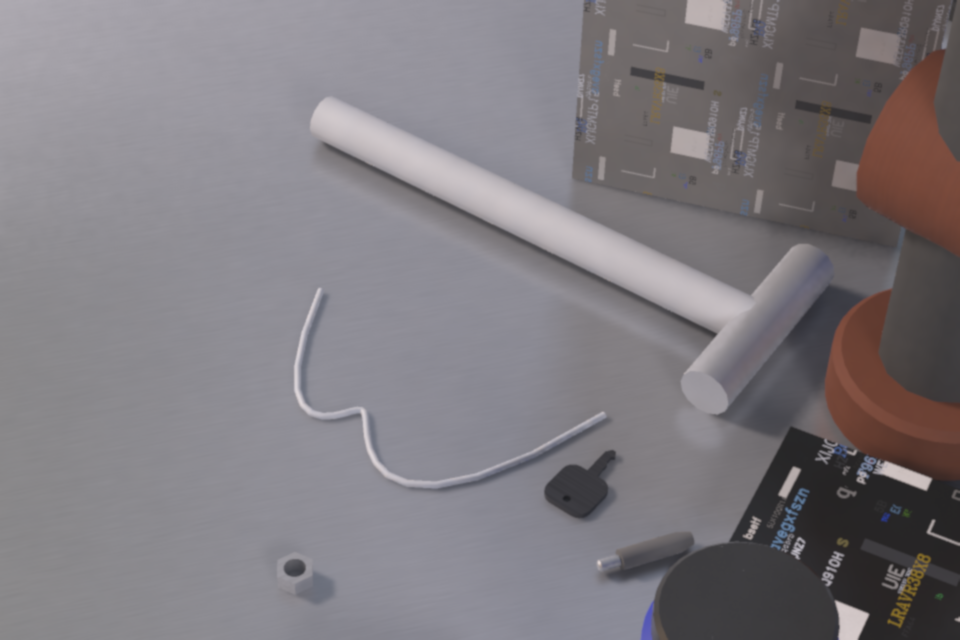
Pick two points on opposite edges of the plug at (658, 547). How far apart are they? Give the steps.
Physical span ≈ 4.8 cm
Edge pixels: (597, 566), (693, 537)
Span in the image = sqrt((693 - 597)^2 + (566 - 537)^2) = 100 px
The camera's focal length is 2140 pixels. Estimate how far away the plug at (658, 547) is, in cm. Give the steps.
Distance = focal length * physical span / span in the image = 2140 * 4.8 / 100 = 102.7 cm
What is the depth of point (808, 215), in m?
1.14
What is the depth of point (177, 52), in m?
1.25
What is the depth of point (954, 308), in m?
0.97
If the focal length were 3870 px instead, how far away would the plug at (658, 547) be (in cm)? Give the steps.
Distance = focal length * physical span / span in the image = 3870 * 4.8 / 100 = 185.8 cm
